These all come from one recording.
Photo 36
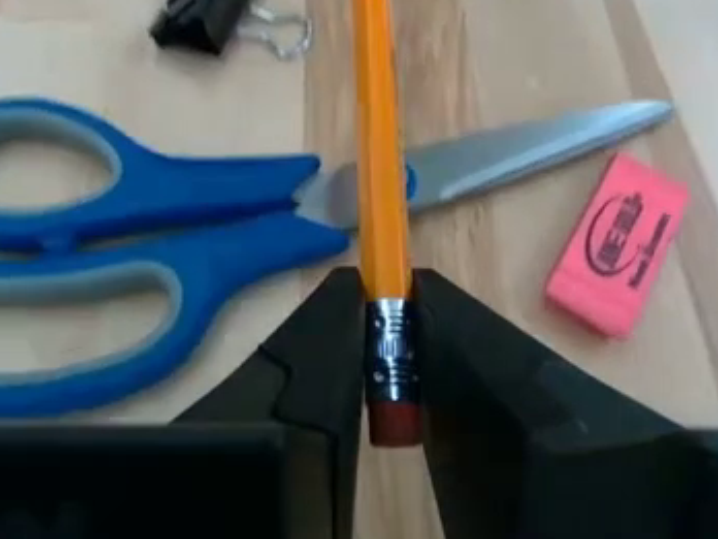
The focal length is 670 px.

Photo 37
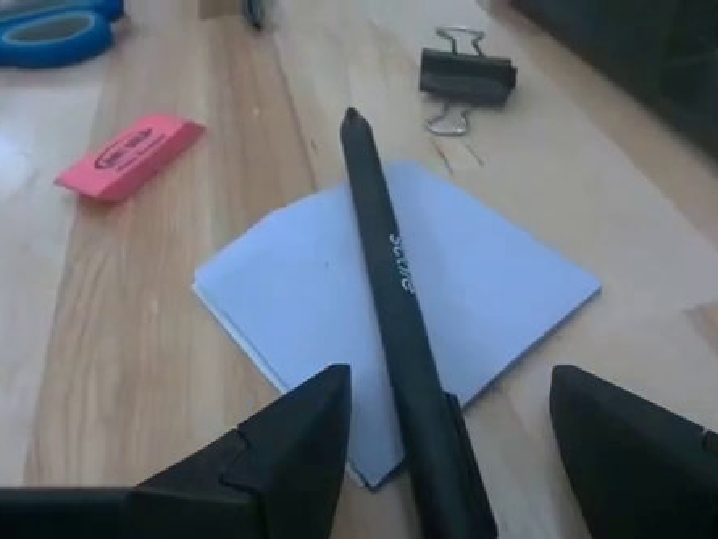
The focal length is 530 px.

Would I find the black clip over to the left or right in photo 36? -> left
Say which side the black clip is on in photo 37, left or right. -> right
